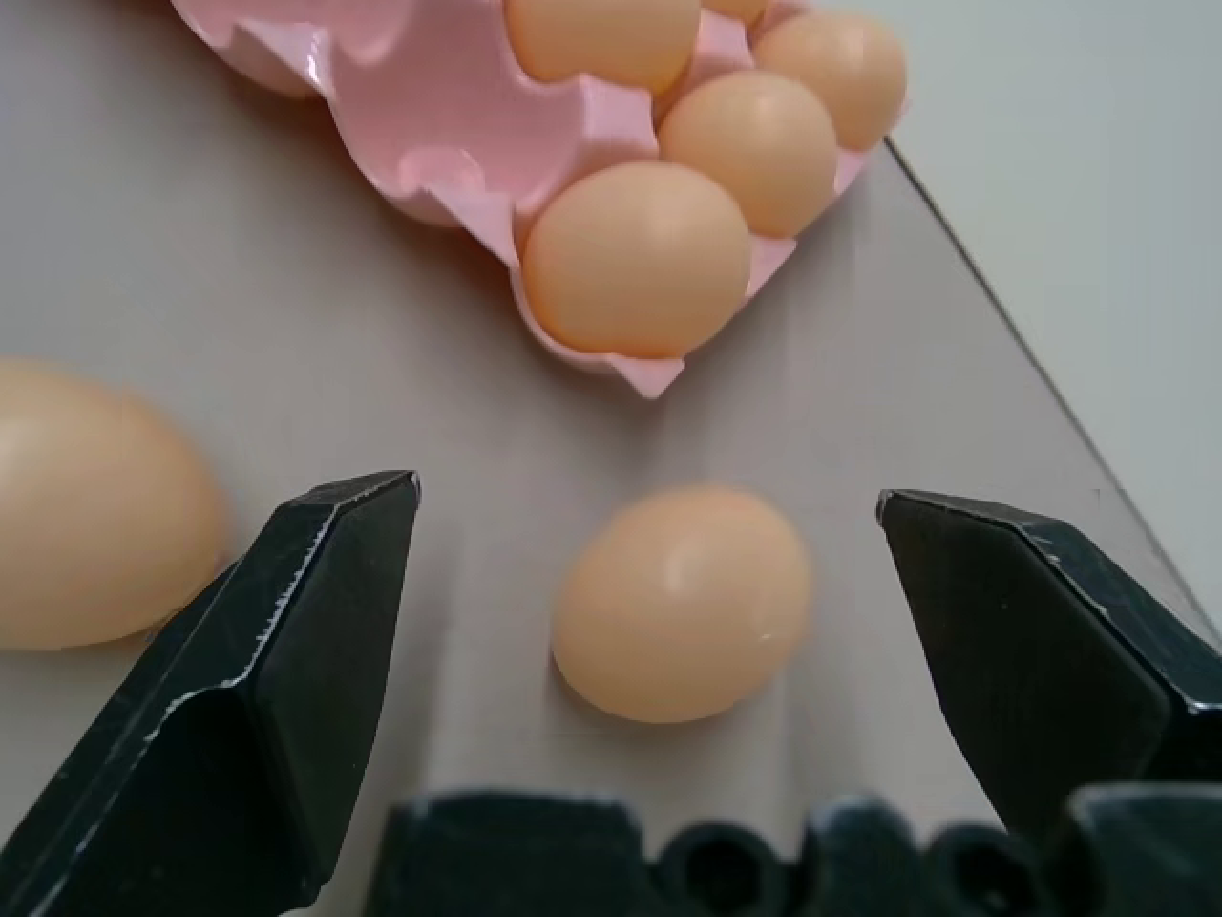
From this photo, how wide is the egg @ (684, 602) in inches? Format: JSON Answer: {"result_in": 1.4}
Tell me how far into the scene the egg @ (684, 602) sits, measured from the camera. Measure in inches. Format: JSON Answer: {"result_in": 4.4}
